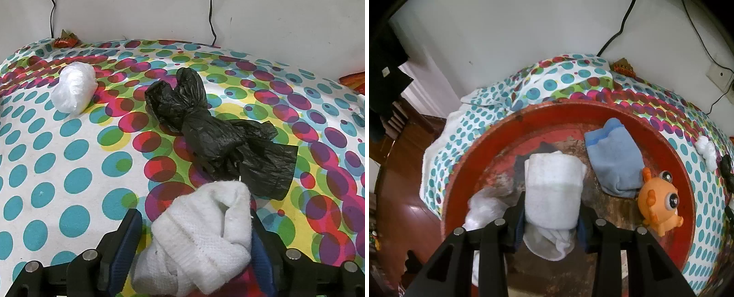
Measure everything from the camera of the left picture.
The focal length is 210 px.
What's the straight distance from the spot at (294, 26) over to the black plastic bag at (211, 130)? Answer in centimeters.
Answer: Approx. 23.0 centimeters.
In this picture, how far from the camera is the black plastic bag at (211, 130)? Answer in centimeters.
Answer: Approx. 12.7 centimeters.
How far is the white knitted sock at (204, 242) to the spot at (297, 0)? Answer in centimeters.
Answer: Approx. 29.8 centimeters.
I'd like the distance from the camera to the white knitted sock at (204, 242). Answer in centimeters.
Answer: Approx. 8.2 centimeters.
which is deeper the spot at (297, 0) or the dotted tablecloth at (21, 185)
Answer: The spot at (297, 0).
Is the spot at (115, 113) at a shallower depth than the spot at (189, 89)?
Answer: No.
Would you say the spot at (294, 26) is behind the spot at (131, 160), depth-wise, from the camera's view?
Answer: Yes.
